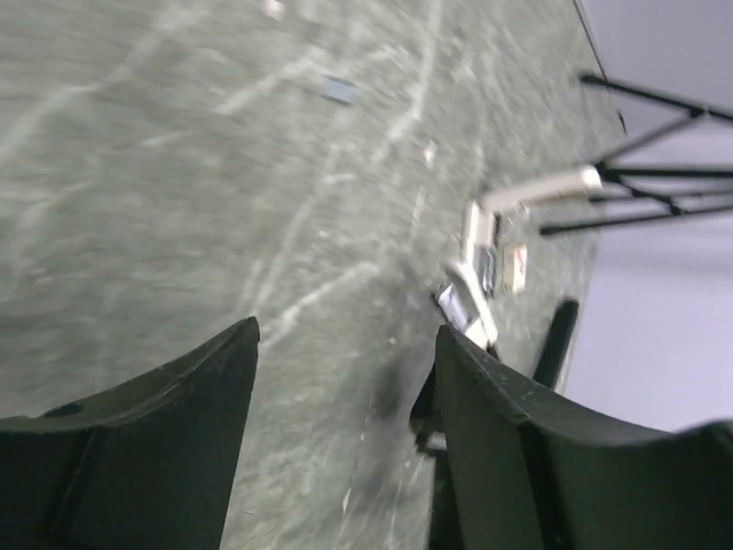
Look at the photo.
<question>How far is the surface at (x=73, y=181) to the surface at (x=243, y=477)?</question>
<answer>20.1 cm</answer>
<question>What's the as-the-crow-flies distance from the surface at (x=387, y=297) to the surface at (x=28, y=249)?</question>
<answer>24.8 cm</answer>
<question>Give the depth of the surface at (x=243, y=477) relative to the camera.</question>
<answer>28.8 cm</answer>
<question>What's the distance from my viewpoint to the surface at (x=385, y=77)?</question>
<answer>32.5 cm</answer>
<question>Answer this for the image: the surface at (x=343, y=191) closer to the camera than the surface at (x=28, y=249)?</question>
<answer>no</answer>
